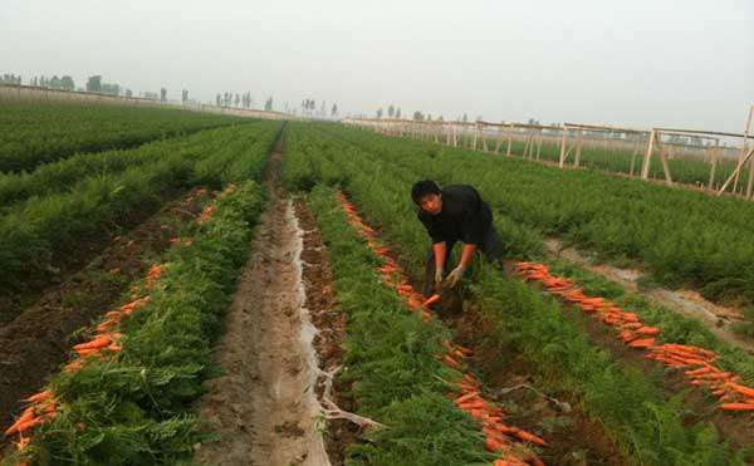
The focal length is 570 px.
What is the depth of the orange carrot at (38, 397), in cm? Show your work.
Edges: (26, 401), (51, 391)
True size ≈ 18.0 cm
Size in pixels = √((51 − 26)² + (401 − 391)²) = 27 px
Distance = focal length × true size ÷ size in pixels = 570 × 18.0 ÷ 27 = 380.0 cm
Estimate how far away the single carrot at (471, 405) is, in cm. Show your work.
Edges: (459, 406), (486, 403)
True size ≈ 19.3 cm
Size in pixels = √((486 − 459)² + (406 − 403)²) = 27 px
Distance = focal length × true size ÷ size in pixels = 570 × 19.3 ÷ 27 = 407.4 cm
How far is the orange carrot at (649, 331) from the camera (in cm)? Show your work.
Edges: (635, 330), (660, 331)
True size ≈ 22.3 cm
Size in pixels = √((660 − 635)² + (331 − 330)²) = 25 px
Distance = focal length × true size ÷ size in pixels = 570 × 22.3 ÷ 25 = 508.4 cm
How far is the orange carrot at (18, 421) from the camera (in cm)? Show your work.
Edges: (7, 435), (34, 408)
True size ≈ 23.7 cm
Size in pixels = √((34 − 7)² + (435 − 408)²) = 38 px
Distance = focal length × true size ÷ size in pixels = 570 × 23.7 ÷ 38 = 355.5 cm
